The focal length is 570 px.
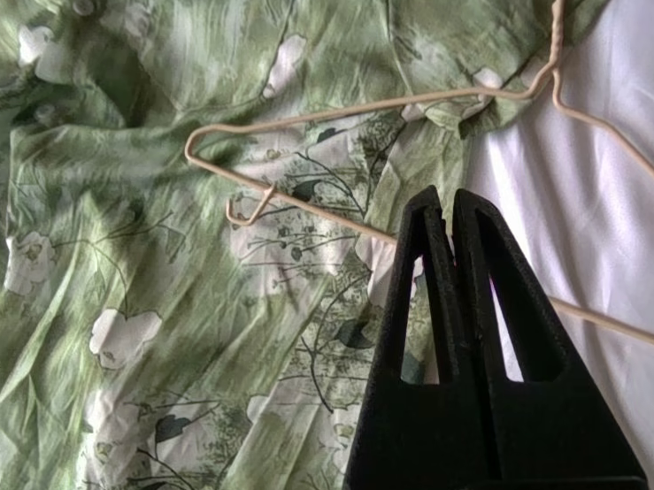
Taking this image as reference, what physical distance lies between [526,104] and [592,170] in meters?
0.053

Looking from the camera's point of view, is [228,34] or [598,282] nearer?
[598,282]

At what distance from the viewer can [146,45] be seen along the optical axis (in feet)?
1.324

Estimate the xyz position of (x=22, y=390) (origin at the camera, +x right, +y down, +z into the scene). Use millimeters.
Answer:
(-198, 96, 410)

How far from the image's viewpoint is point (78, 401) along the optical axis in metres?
0.395

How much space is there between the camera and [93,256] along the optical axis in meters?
0.408

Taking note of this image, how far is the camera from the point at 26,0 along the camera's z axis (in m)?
0.438

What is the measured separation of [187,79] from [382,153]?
0.495 ft

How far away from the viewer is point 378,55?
1.109ft

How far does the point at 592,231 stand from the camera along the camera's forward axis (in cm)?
30.6

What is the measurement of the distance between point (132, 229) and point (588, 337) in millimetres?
298

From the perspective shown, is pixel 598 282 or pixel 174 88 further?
pixel 174 88

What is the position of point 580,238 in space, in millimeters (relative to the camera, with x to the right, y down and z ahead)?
(144, -4, 308)

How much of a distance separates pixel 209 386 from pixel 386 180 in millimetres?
174

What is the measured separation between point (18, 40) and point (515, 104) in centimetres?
35.7

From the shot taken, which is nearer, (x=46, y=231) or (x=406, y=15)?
(x=406, y=15)

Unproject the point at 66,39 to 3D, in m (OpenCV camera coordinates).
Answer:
(-0.169, -0.136, 0.399)

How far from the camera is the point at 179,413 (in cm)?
38.1

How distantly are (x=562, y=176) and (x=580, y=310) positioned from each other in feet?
0.254

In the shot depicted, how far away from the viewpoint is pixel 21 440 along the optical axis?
1.344ft

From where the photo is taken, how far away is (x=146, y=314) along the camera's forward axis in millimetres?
390
